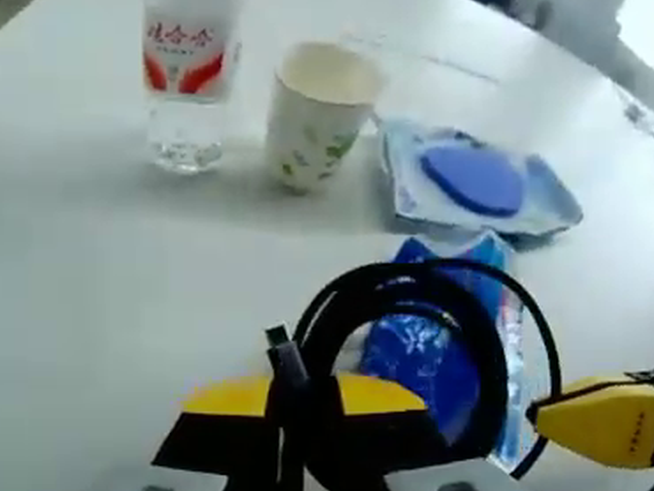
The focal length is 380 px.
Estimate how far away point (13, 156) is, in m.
0.216
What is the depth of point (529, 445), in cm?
16.5
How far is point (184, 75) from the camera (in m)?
0.179
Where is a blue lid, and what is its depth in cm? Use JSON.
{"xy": [479, 179], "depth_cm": 29.2}
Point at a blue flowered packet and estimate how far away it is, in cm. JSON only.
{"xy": [409, 352], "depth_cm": 18.1}
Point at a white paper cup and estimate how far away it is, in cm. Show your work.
Position in the image: (327, 87)
Endpoints: (274, 95), (356, 136)
Apparent size = √((356 − 274)² + (136 − 95)²) = 92 px
Real size ≈ 5.3 cm
Depth = focal length × real size / apparent size = 380 × 5.3 / 92 = 21.9 cm
